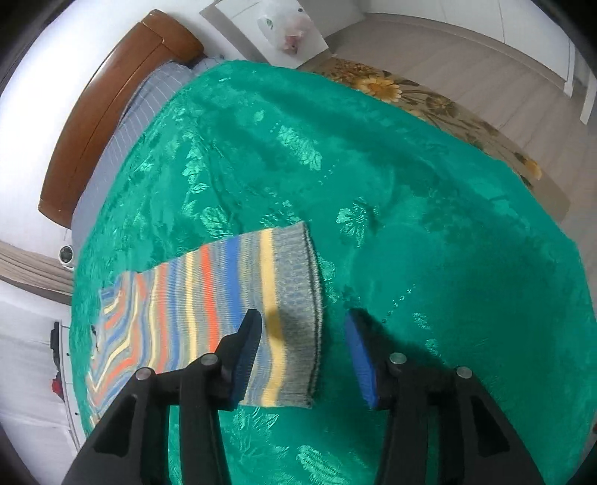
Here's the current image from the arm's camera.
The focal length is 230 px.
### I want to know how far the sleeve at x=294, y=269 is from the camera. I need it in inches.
Approx. 5.3 in.

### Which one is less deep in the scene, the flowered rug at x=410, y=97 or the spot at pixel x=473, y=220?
The spot at pixel x=473, y=220.

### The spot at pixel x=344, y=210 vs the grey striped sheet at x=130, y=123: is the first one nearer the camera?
Yep.

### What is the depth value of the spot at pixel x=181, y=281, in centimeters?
Approx. 19.2 cm.

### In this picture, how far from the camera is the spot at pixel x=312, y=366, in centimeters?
Approx. 10.9 cm.

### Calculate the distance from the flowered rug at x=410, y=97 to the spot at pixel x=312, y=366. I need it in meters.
Approx. 1.156 m.

